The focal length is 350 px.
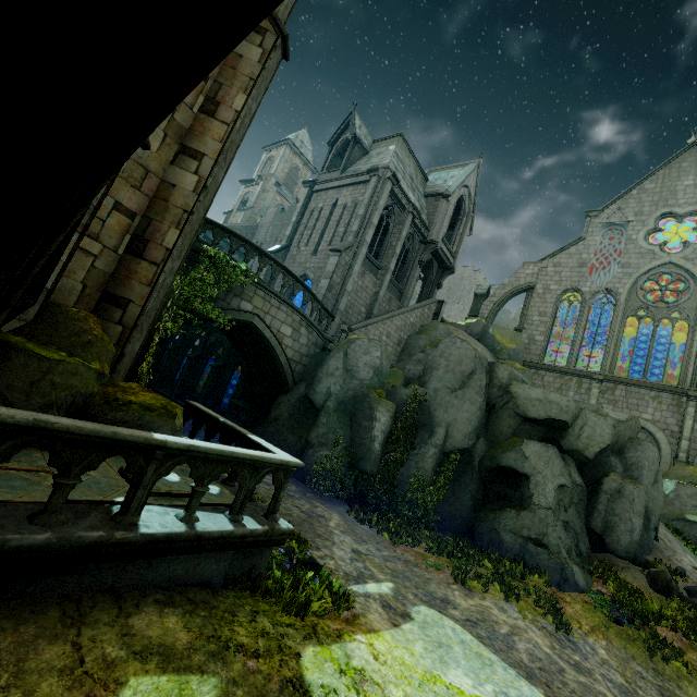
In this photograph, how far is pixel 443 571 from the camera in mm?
9992

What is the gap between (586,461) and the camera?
1405 centimetres

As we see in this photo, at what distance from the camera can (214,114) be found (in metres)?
7.94

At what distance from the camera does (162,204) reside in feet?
24.6

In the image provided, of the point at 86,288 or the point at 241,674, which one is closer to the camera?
the point at 241,674

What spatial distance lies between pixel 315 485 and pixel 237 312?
7433 mm

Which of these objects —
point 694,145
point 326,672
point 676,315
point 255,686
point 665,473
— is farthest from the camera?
point 676,315

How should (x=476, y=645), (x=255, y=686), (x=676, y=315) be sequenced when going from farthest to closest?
1. (x=676, y=315)
2. (x=476, y=645)
3. (x=255, y=686)

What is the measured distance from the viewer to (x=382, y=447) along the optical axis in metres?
14.2

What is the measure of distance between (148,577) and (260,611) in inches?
60.9

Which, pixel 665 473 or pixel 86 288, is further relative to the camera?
pixel 665 473

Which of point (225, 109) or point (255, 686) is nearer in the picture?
point (255, 686)

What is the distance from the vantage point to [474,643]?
6.73m

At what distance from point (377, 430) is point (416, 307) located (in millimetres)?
11927

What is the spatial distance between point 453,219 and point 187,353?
83.1 ft

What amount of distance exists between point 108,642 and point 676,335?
57742 millimetres

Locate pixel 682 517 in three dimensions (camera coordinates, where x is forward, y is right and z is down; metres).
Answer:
(16.67, 15.97, 8.10)

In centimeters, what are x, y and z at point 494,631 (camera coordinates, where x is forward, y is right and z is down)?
(753, 316, 610)

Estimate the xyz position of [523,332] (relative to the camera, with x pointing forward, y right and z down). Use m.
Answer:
(29.47, 14.78, -1.34)

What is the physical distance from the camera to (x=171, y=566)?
4074 millimetres

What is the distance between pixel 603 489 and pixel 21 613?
667 inches

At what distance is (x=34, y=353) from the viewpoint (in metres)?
4.75

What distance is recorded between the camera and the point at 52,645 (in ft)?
9.27
